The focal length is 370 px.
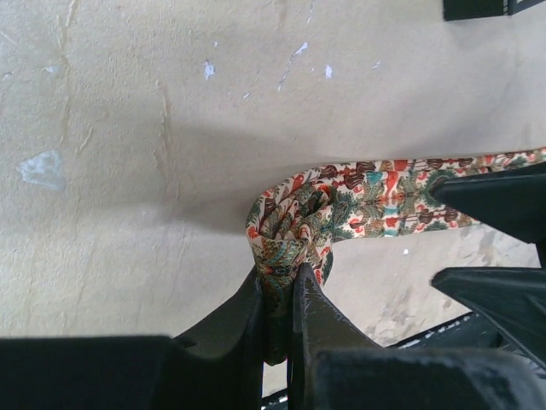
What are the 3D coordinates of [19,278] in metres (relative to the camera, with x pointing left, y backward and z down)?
(0.113, -0.173, 0.033)

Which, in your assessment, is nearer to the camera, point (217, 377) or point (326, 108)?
point (217, 377)

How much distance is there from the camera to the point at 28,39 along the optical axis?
148 mm

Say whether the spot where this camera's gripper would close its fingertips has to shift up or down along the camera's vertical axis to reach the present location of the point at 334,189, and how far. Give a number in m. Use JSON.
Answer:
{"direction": "up", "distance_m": 0.036}

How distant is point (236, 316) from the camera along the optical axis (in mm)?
92

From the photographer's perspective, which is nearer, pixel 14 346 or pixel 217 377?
pixel 14 346

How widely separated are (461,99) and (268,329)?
0.800ft

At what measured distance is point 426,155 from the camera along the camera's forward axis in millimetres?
273

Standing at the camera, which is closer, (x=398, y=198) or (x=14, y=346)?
(x=14, y=346)

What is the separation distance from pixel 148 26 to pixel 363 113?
13.3 cm

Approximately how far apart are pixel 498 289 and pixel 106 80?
18.8 cm

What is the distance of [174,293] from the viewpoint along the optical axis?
211mm

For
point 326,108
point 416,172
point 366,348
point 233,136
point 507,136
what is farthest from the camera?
point 507,136

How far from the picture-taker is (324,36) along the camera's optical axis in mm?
204

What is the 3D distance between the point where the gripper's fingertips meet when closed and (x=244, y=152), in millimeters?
81

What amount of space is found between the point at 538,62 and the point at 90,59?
35.1cm

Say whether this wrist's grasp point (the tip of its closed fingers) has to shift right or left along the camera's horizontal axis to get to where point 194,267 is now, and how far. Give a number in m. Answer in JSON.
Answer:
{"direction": "left", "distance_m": 0.049}

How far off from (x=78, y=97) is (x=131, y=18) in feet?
0.132

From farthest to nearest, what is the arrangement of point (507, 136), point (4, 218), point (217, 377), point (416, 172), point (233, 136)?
point (507, 136), point (416, 172), point (233, 136), point (4, 218), point (217, 377)

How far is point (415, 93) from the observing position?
248mm

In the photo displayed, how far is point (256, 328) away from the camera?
0.316 feet

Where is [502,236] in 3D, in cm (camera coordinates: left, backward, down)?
(-24.5, -36.8, 3.3)

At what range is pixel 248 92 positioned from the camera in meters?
0.194

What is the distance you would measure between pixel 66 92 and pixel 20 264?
7.8 centimetres

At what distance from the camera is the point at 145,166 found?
0.182m

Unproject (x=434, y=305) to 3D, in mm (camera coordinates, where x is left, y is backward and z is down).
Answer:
(-159, -346, 99)

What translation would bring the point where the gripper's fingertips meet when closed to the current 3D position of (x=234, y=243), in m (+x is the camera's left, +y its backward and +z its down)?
(0.028, -0.070, -0.004)
